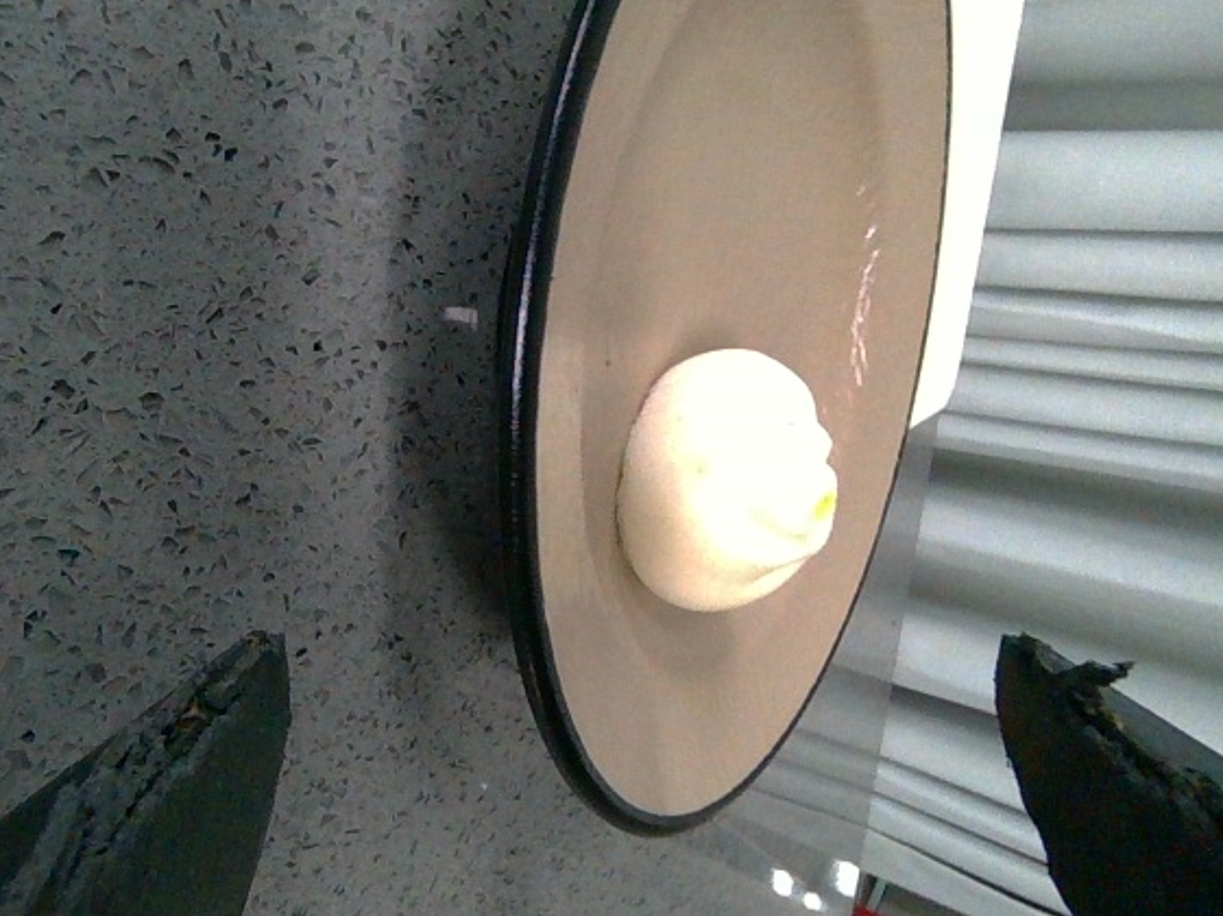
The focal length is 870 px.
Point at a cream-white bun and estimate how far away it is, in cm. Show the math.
Pixel: (731, 489)
Opposite edges: (727, 350), (727, 609)
Span in the image = 609 − 350 = 259 px
Actual span ≈ 5.5 cm
Depth = focal length × actual span ÷ span in the image = 870 × 5.5 ÷ 259 = 18.5 cm
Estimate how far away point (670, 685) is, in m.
0.19
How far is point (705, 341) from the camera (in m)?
0.22
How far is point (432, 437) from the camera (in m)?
0.17
